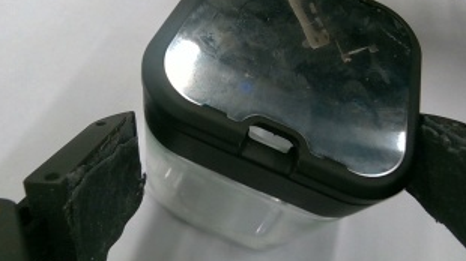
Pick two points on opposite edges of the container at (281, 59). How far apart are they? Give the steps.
Real size: about 6.8 cm
Edges: (145, 96), (417, 105)
Size in the image = sqrt((417 - 145)^2 + (105 - 96)^2) = 272 px
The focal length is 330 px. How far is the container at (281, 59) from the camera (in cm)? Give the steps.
Distance from the camera = focal length * real size / size in the image = 330 * 6.8 / 272 = 8.2 cm
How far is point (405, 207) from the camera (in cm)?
17.5
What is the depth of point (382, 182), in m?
0.078
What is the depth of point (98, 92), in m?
0.168
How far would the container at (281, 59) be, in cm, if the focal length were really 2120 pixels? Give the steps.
Distance from the camera = focal length * real size / size in the image = 2120 * 6.8 / 272 = 53.0 cm
